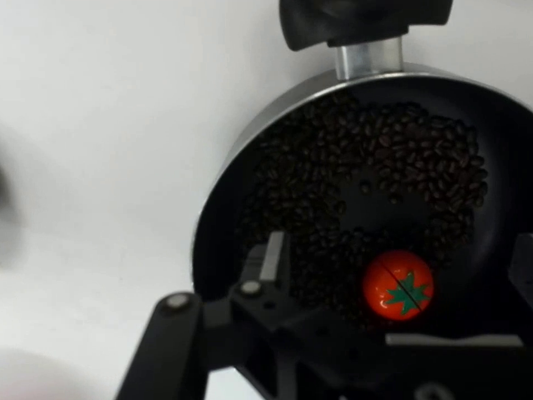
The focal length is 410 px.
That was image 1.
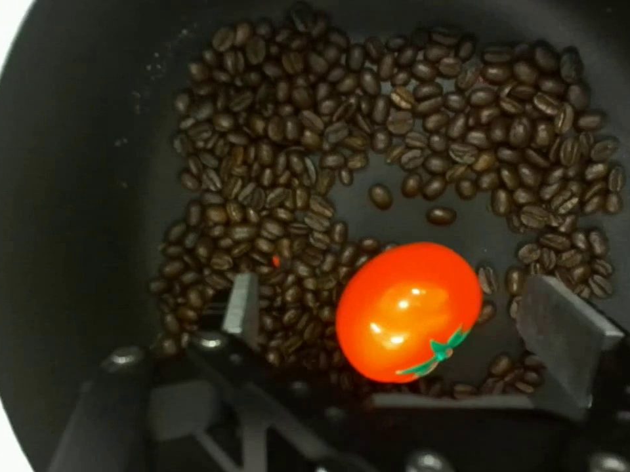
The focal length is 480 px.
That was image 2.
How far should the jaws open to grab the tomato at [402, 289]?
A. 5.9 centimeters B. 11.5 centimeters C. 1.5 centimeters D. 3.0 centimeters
A
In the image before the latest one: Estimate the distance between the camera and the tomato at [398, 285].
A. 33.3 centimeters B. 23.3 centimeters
A
